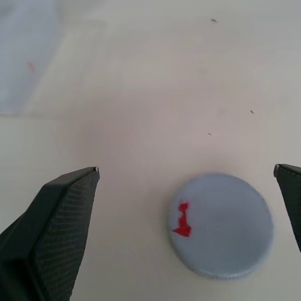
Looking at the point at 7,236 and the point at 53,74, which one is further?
the point at 53,74

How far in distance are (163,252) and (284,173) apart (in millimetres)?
64

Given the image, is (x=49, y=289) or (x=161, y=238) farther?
(x=161, y=238)

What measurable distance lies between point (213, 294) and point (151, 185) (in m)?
0.060

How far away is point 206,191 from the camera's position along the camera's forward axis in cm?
13.3

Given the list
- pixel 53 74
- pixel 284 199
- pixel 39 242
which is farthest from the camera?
pixel 53 74

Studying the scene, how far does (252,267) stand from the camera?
0.110 meters

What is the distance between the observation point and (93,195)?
97 millimetres

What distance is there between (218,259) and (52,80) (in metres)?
0.174

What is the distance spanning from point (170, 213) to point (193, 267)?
0.089 feet

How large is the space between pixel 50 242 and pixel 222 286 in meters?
0.080

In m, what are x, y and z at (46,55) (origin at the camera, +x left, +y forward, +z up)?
(0.086, 0.224, 0.080)

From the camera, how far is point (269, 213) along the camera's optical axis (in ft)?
0.399

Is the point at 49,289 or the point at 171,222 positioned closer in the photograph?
the point at 49,289

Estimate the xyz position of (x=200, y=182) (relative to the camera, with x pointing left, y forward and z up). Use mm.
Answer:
(-27, 137, -17)

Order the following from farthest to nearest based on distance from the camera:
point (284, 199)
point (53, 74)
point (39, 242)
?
point (53, 74) > point (284, 199) > point (39, 242)

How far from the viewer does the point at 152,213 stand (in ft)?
0.433

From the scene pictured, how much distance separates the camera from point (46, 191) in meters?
0.074

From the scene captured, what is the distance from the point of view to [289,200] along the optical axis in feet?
0.292

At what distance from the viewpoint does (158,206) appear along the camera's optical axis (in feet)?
0.440

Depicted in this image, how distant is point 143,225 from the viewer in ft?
0.421

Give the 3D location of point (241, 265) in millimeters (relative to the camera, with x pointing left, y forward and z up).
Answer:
(-40, 111, -50)

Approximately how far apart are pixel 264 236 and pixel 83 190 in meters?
0.084
